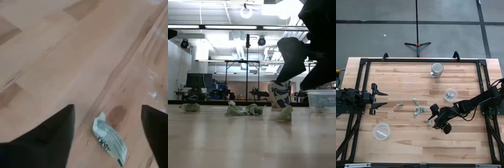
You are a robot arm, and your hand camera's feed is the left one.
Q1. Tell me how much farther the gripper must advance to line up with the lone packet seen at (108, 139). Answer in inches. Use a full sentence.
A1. To be level with the lone packet seen at (108, 139), the gripper must still advance 1.0 inches.

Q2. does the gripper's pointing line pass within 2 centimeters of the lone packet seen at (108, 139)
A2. no

